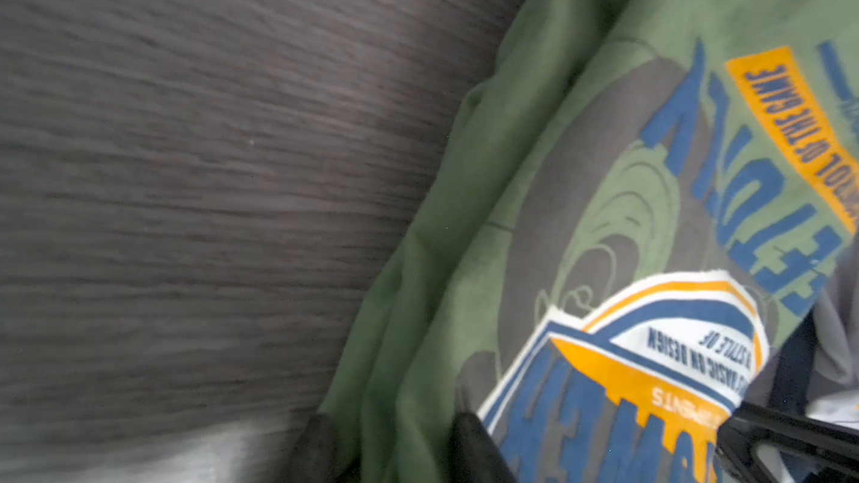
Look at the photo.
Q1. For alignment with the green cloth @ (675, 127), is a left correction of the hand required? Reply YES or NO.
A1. NO

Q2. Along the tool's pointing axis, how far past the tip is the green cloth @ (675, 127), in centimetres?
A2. 4.0cm

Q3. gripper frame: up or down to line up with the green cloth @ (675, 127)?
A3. up

